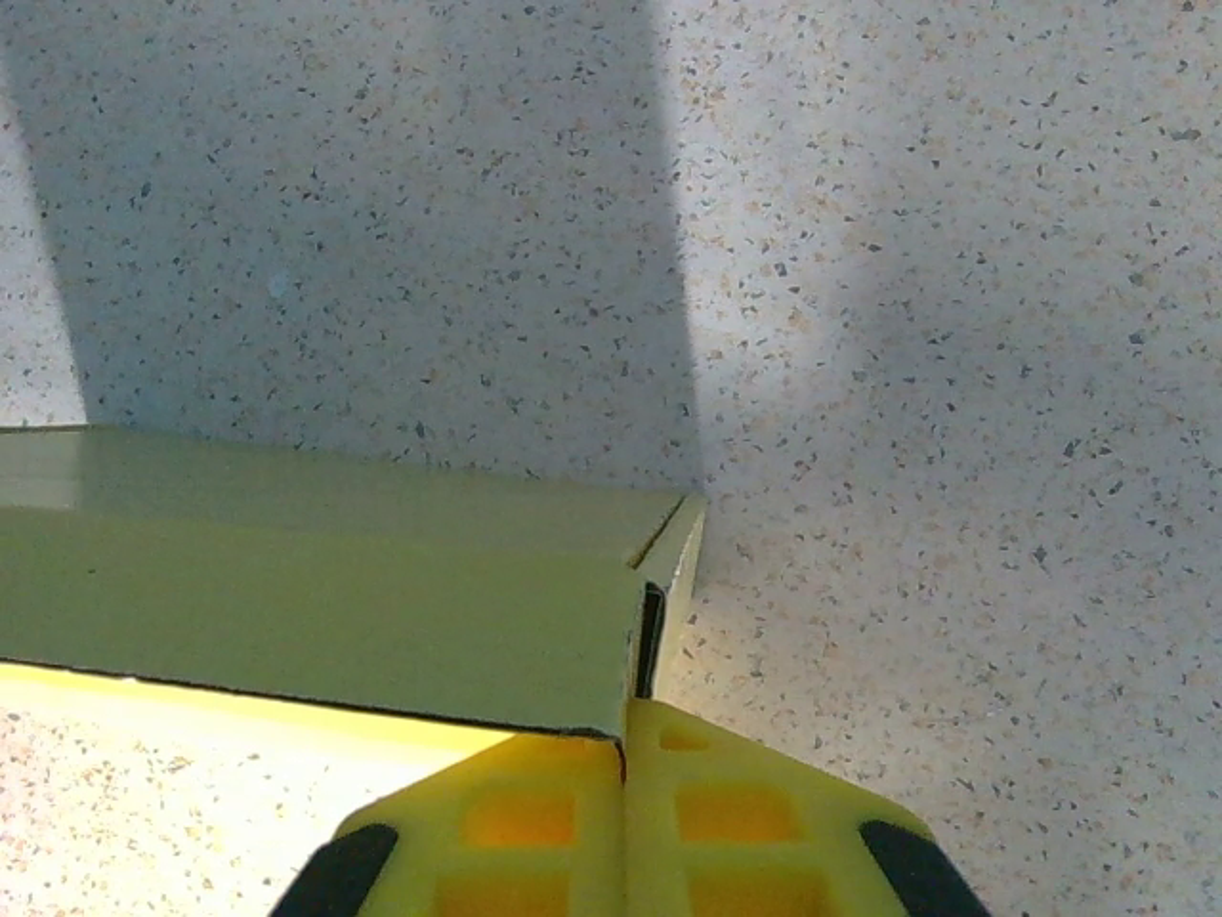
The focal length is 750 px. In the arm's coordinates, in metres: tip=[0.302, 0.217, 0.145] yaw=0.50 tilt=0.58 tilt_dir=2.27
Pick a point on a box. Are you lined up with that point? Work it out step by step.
Box: at (312, 593)
Going straight down, the gripper lands at: (681, 628)
Error right in the image ≈ -0.047 m
Error up in the image ≈ 0.018 m
Image right, in the arm's axes = (cos(yaw), sin(yaw)) = (cos(0.50), sin(0.50)) = (0.878, 0.479)
Image up, in the arm's axes = (-sin(yaw), cos(yaw)) = (-0.479, 0.878)
Move = error right × image right + error up × image up = -0.047 × (0.878, 0.479) + 0.018 × (-0.479, 0.878) = (-0.050, -0.007) m
Target = tip + move = (0.302, 0.217) + (-0.050, -0.007) = (0.252, 0.210) m
Length of the move = √((-0.050)² + (-0.007)²) = 0.050 m
Lined up (within 0.02 m)? 0.050 ≥ 0.02, so no
